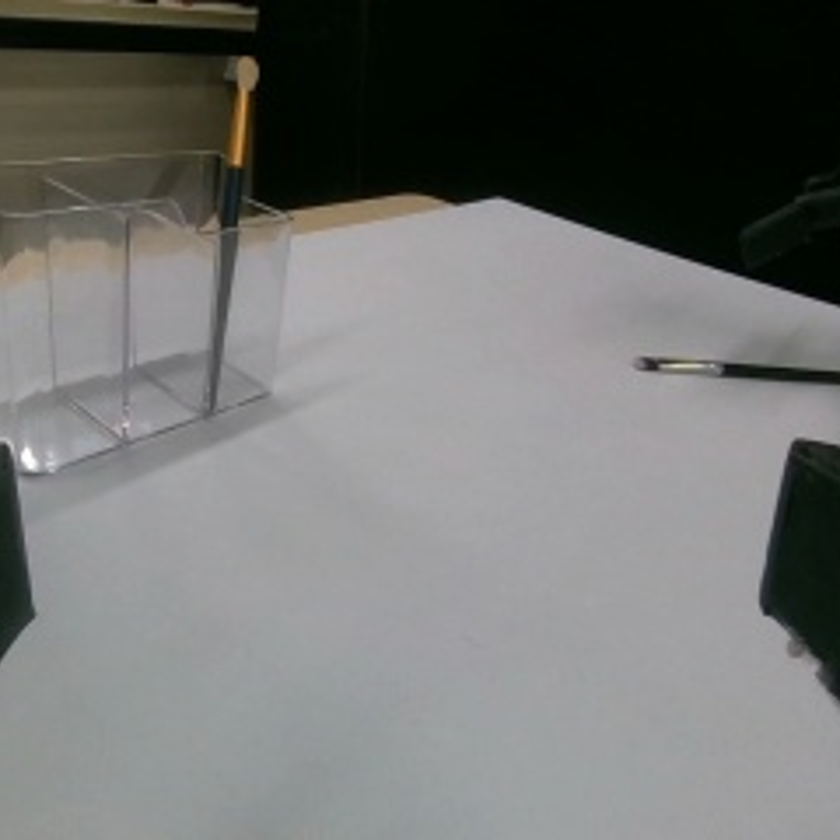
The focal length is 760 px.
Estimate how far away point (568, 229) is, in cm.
70.2
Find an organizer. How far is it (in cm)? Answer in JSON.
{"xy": [92, 253], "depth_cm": 26.2}
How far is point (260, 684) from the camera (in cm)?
22.0
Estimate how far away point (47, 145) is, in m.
1.620
